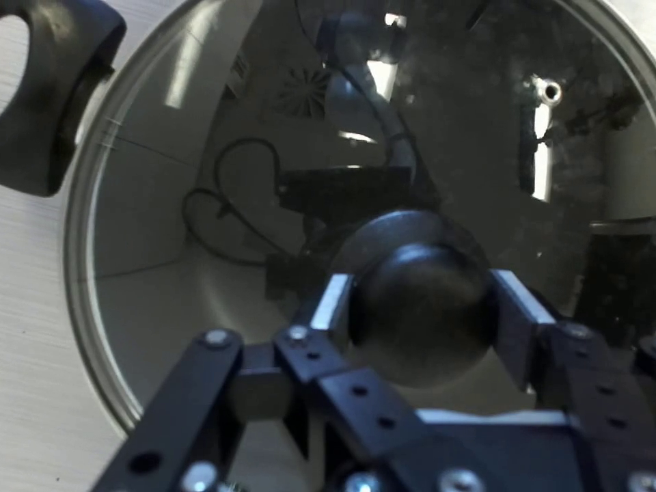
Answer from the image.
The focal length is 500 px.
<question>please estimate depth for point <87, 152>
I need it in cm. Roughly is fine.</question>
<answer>Close to 19 cm.</answer>
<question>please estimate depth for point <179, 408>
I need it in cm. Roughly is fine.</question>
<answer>Close to 9 cm.</answer>
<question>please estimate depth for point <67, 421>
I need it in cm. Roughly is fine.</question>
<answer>Close to 33 cm.</answer>
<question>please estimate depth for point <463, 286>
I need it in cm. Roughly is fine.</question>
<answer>Close to 15 cm.</answer>
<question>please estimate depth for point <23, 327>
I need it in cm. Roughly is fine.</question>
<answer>Close to 32 cm.</answer>
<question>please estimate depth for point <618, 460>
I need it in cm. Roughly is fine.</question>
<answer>Close to 8 cm.</answer>
